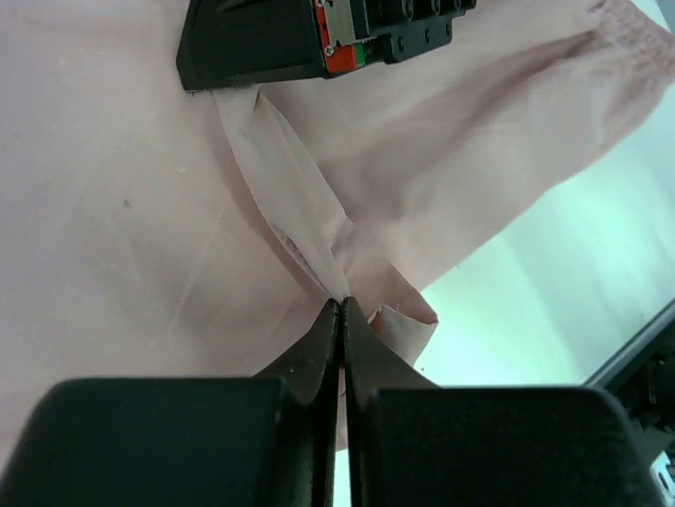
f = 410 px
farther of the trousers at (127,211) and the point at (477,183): point at (477,183)
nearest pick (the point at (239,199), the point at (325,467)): point at (325,467)
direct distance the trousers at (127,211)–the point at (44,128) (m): 0.05
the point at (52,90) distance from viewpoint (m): 0.19
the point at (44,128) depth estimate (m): 0.19
